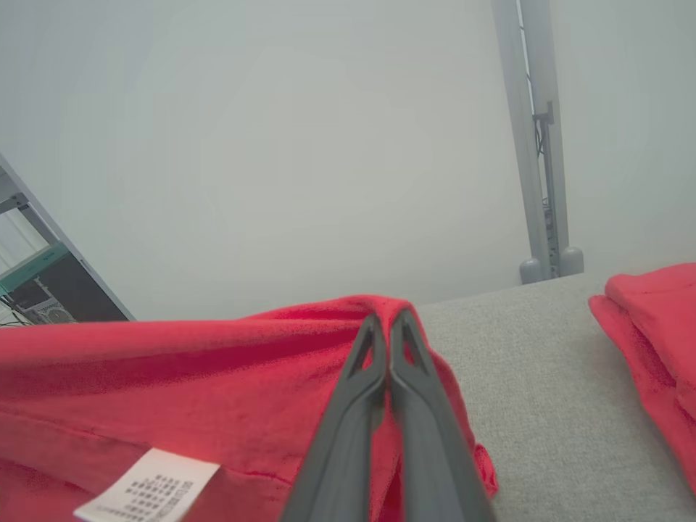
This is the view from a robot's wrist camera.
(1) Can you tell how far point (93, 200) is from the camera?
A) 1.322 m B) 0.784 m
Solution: B) 0.784 m
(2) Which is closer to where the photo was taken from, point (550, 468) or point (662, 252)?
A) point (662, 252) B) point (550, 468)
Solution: B) point (550, 468)
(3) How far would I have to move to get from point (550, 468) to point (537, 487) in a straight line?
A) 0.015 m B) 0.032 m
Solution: A) 0.015 m
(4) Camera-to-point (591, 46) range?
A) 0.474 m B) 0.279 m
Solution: A) 0.474 m
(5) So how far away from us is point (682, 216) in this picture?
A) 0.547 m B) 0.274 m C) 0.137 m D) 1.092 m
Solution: A) 0.547 m
